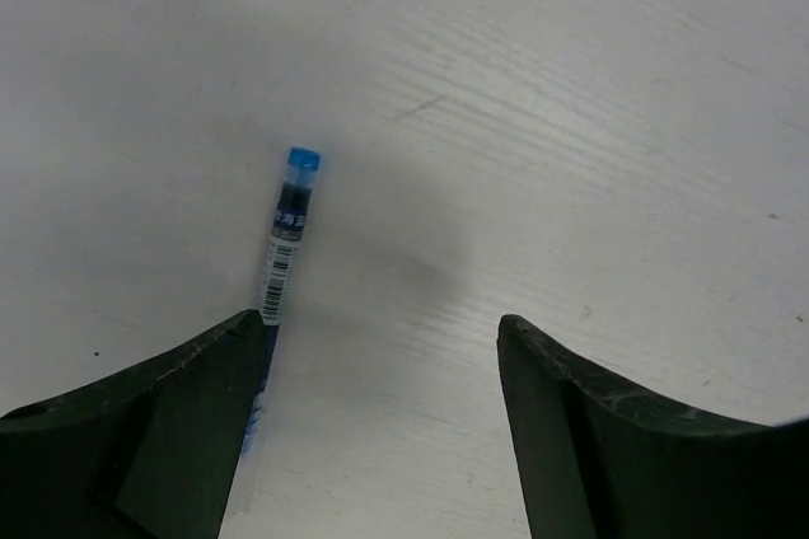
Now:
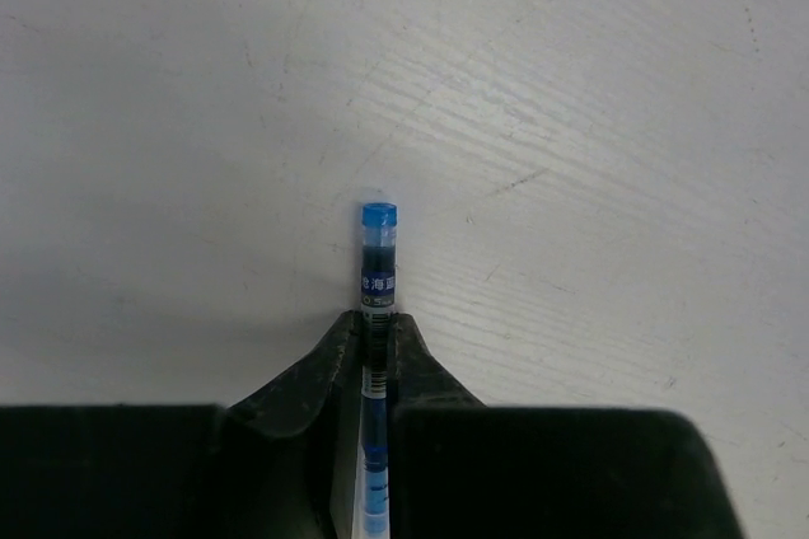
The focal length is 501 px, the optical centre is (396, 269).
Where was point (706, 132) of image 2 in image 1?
[602, 62]
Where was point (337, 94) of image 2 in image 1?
[244, 23]
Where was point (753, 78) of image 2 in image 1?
[645, 9]
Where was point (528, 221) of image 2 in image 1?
[431, 146]
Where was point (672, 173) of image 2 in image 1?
[571, 102]
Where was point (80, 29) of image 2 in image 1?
out of view
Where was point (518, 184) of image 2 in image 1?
[419, 110]
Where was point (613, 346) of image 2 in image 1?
[525, 273]
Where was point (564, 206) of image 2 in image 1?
[465, 132]
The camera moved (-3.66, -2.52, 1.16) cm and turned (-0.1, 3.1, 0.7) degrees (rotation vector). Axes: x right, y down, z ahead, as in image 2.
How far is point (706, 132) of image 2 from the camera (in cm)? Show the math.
Same point in image 1: (602, 62)
Lens distortion: small
Corrected for the turn = (602, 62) rotated by (0.1, -3.1, -0.7) degrees = (569, 63)
Parallax in x = 569 - 706 = -137 px
Pixels from centre = 569 - 396 = 173 px
Depth = (focal length · move right - pixels from centre · move ahead) / parallax = (501 · (-3.66) - 173 · 1.16) / (-137) = (-1833.66 - 200.68) / (-137) = -2034.34 / (-137) = 14.8 cm
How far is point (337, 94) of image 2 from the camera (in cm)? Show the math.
Same point in image 1: (244, 23)
Lens distortion: small
Corrected for the turn = (244, 23) rotated by (0.1, -3.1, -0.7) degrees = (211, 19)
Parallax in x = 211 - 337 = -126 px
Pixels from centre = 211 - 396 = -185 px
Depth = (focal length · move right - pixels from centre · move ahead) / parallax = (501 · (-3.66) - (-185) · 1.16) / (-126) = (-1833.66 - (-214.6)) / (-126) = -1619.06 / (-126) = 12.8 cm
